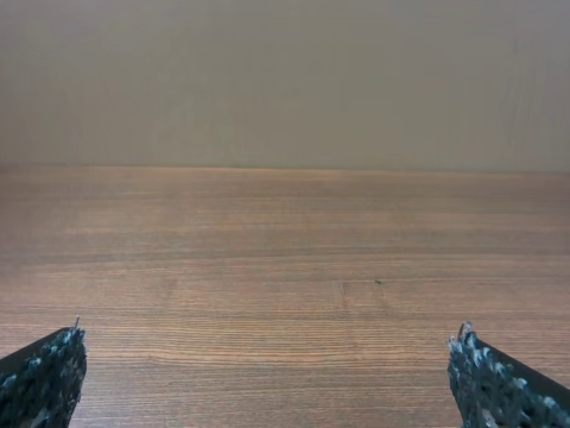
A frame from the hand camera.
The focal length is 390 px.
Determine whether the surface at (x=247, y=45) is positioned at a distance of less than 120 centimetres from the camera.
yes
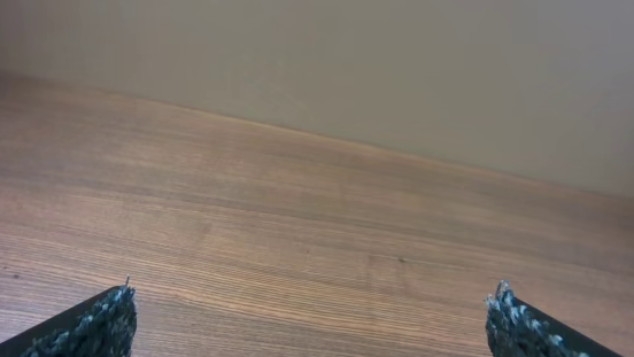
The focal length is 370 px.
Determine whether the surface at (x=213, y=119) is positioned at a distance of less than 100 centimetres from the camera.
yes
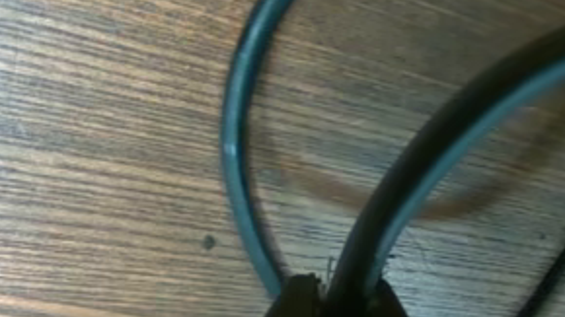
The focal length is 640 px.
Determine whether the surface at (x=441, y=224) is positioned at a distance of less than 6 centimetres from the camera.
no
